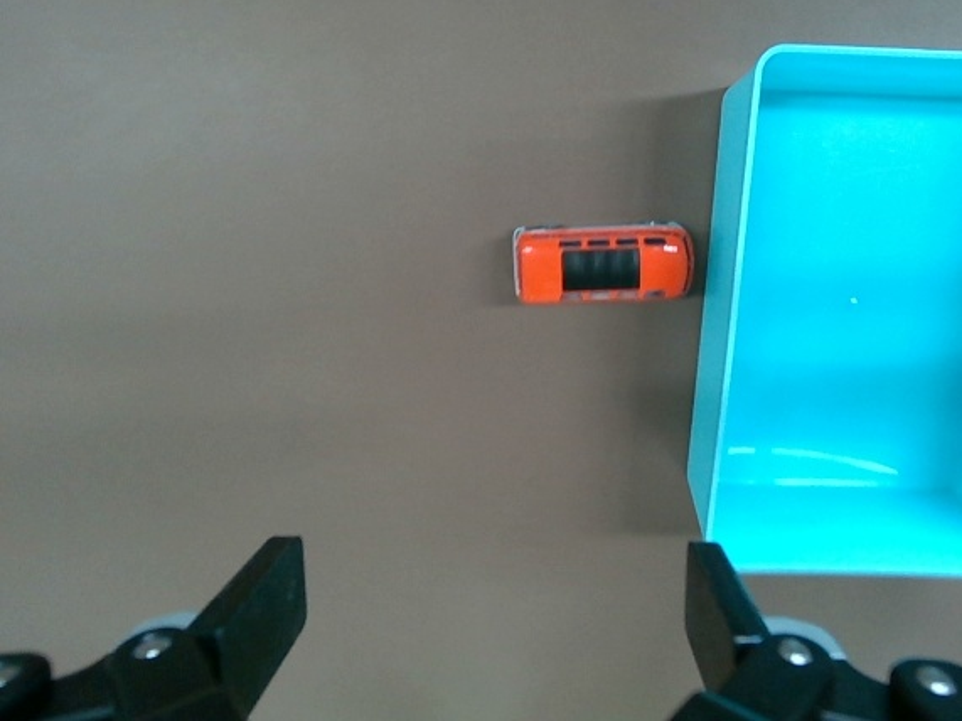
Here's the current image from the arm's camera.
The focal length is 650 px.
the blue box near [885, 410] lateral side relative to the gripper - Right
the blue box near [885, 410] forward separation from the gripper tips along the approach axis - 33.1 cm
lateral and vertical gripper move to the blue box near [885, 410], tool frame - 27.8 cm to the right, 4.9 cm down
